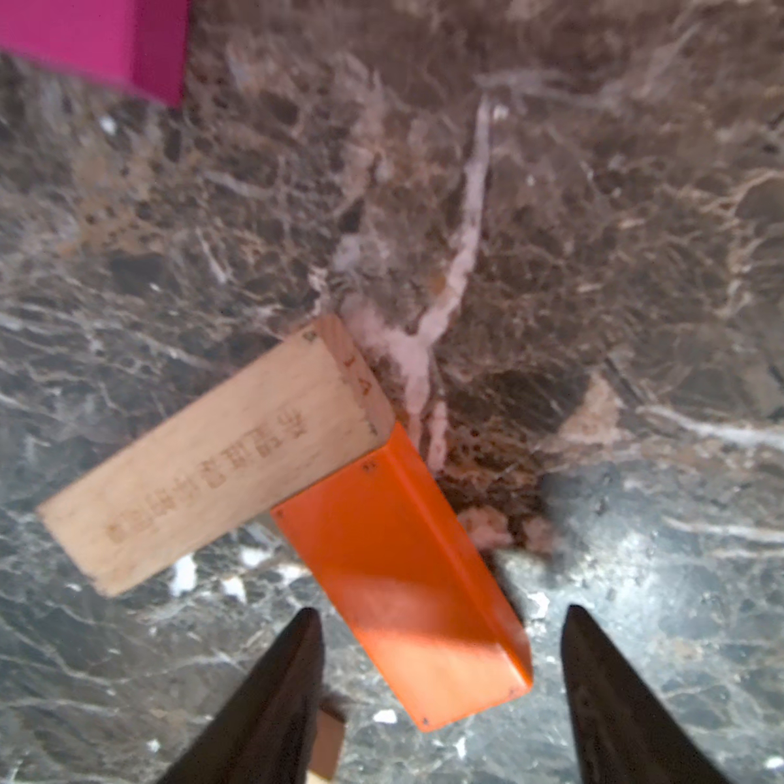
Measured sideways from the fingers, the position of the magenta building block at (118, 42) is 5.0 cm to the left.
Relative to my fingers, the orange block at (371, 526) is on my left.
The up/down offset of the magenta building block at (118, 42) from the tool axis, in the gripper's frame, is 10.1 cm up.
